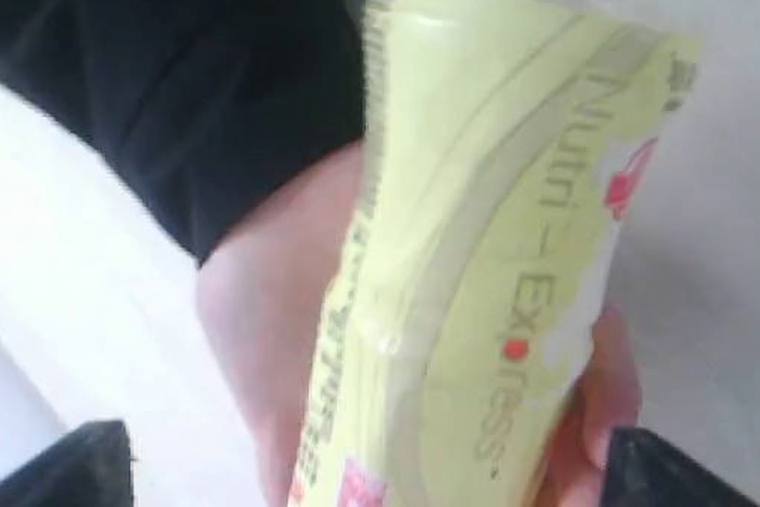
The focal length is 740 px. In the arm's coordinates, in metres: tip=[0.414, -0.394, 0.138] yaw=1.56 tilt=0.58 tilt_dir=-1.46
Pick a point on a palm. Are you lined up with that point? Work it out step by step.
Palm: at (266, 332)
Where the gripper would land: (460, 393)
Gap right in the image ≈ -0.072 m
Gap up in the image ≈ -0.020 m (as if seen from straight overhead; perspective puts the point's pixel above the landing spot)
Image right, in the arm's axes = (cos(yaw), sin(yaw)) = (cos(1.56), sin(1.56)) = (0.011, 1.000)
Image up, in the arm's axes = (-sin(yaw), cos(yaw)) = (-1.000, 0.011)
Move = gap right × image right + gap up × image up = -0.072 × (0.011, 1.000) + (-0.020) × (-1.000, 0.011) = (0.019, -0.072) m
Target = tip + move = (0.414, -0.394) + (0.019, -0.072) = (0.433, -0.466) m
Distance to move = √(0.019² + (-0.072)²) = 0.074 m
Lined up (within 0.02 m)? 0.074 ≥ 0.02, so no
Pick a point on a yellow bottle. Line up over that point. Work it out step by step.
Yellow bottle: at (474, 345)
Where the gripper would land: (460, 393)
Gap right in the image ≈ 0.001 m
Gap up in the image ≈ 0.010 m
Image right, in the arm's axes = (cos(yaw), sin(yaw)) = (cos(1.56), sin(1.56)) = (0.011, 1.000)
Image up, in the arm's axes = (-sin(yaw), cos(yaw)) = (-1.000, 0.011)
Move = gap right × image right + gap up × image up = 0.001 × (0.011, 1.000) + 0.010 × (-1.000, 0.011) = (-0.010, 0.001) m
Target = tip + move = (0.414, -0.394) + (-0.010, 0.001) = (0.404, -0.393) m
Distance to move = √((-0.010)² + 0.001²) = 0.010 m
Lined up before the move (within 0.02 m)? 0.010 < 0.02, so yes
